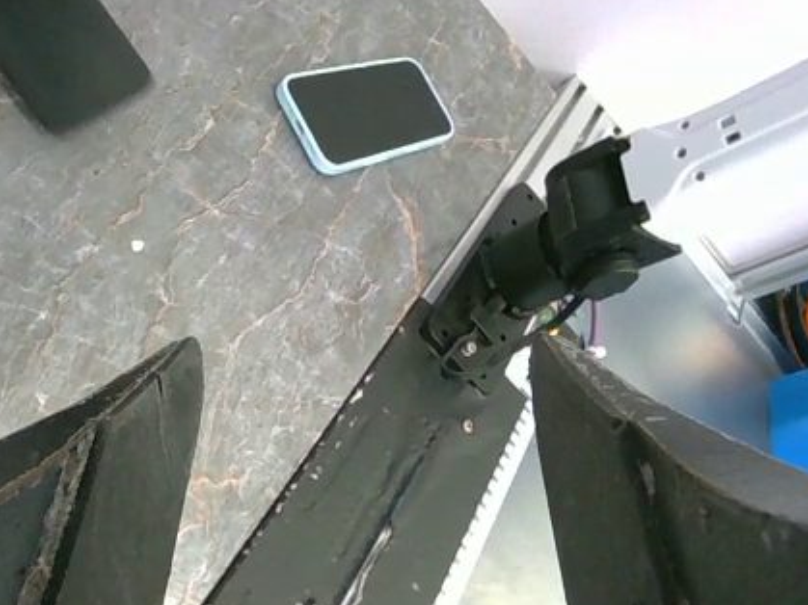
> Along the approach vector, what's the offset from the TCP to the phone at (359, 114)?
Still 35.1 centimeters.
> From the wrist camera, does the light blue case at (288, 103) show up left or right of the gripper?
Left, no doubt.
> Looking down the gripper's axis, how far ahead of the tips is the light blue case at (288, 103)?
Roughly 33.0 centimeters.
